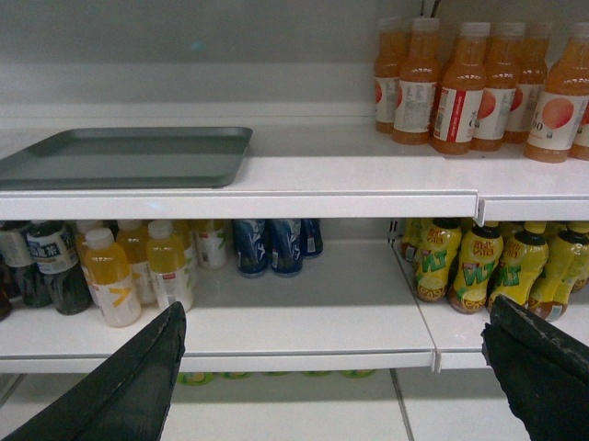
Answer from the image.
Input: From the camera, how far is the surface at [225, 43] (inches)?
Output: ~27.5in
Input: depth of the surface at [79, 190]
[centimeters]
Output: ~47.9cm
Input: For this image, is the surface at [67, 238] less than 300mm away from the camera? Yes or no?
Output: No
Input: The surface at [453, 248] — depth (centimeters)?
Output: ~66.0cm
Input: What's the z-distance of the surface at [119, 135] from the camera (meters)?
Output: ~0.675m
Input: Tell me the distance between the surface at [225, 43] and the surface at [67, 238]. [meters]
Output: ~0.459m
